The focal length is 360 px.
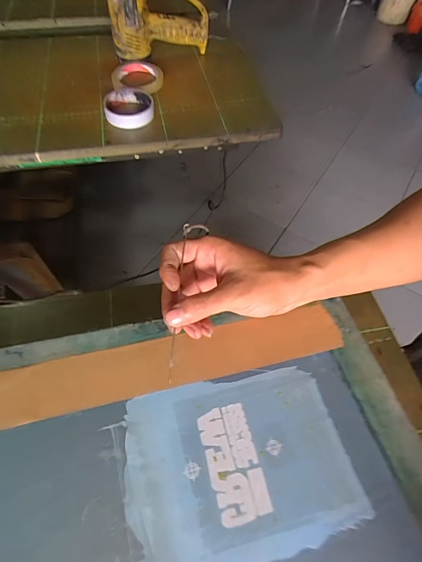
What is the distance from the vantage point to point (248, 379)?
0.332m

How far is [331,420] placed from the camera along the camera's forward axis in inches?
12.80

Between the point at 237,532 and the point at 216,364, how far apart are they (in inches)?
4.74

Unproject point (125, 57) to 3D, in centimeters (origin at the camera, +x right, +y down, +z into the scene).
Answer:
(-16.6, -43.6, 64.6)

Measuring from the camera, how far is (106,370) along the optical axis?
31.5cm

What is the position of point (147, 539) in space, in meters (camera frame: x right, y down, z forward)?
(-0.045, 0.179, 0.265)

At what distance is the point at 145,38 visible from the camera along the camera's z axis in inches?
24.53

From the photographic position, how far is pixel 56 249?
1333mm

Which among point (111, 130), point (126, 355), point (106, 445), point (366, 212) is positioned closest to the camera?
point (106, 445)

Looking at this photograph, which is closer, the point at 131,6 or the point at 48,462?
the point at 48,462

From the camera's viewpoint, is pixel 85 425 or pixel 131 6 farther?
pixel 131 6

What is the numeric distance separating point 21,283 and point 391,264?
781mm

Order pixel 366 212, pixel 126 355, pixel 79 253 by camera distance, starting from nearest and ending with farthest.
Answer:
1. pixel 126 355
2. pixel 79 253
3. pixel 366 212

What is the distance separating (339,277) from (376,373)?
100 millimetres

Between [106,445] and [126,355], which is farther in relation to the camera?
[126,355]

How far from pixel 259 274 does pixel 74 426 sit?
19.4 centimetres

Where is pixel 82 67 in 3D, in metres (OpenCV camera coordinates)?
(-0.265, -0.440, 0.679)

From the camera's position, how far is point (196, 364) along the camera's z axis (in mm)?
329

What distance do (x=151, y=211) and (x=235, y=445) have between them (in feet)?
5.389

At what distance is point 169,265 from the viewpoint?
311 millimetres

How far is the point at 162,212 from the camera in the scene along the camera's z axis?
1867mm

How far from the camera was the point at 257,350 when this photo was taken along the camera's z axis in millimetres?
347

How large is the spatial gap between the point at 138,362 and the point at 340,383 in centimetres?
18.7
